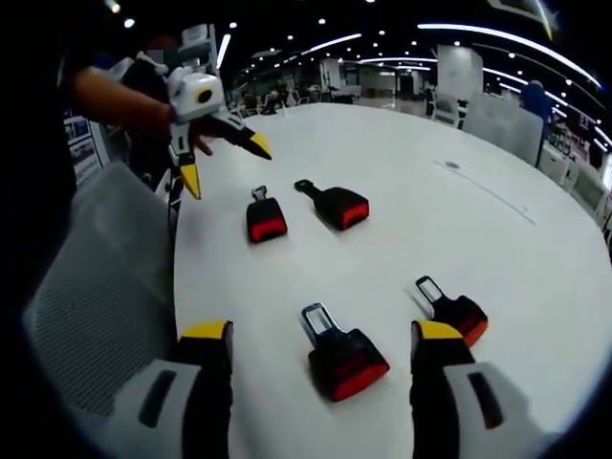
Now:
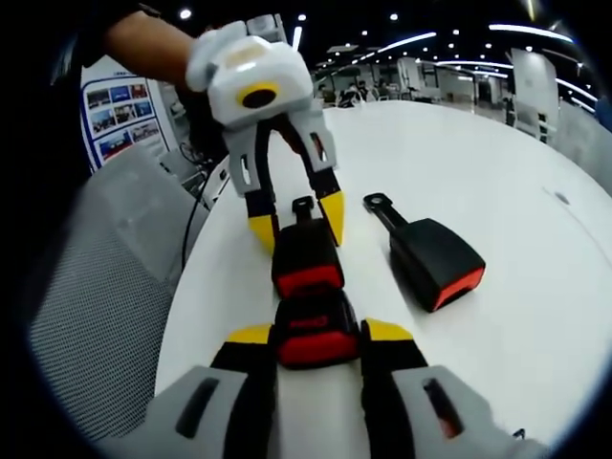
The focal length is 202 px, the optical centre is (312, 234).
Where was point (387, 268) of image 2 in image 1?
[315, 217]
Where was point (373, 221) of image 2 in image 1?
[302, 196]
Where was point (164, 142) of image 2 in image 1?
[99, 162]
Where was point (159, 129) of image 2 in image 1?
[94, 149]
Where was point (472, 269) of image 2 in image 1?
[359, 202]
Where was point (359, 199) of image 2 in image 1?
[291, 184]
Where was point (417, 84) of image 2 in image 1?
[338, 83]
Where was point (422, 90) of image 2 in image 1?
[342, 88]
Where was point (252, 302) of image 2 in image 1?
[238, 251]
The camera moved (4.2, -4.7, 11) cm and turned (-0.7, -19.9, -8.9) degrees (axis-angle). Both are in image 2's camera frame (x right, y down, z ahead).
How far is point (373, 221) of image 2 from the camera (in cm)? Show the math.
In image 1: (302, 196)
Lens distortion: small
Without the rotation = (302, 196) rotated by (0.7, 19.9, 8.9) degrees = (381, 196)
Parallax in y = 196 - 221 = -25 px
Pixels from centre = 196 - 234 = -38 px
Depth = (focal length * move down - pixels from centre * move ahead) / parallax = (202 * (-4.7) - (-38) * 11) / (-25) = (-949.4 - (-418)) / (-25) = -531.4 / (-25) = 21.3 cm
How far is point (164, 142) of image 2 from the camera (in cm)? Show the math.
In image 1: (99, 162)
Lens distortion: too large to triangulate
Estimated depth ~ 147.0 cm
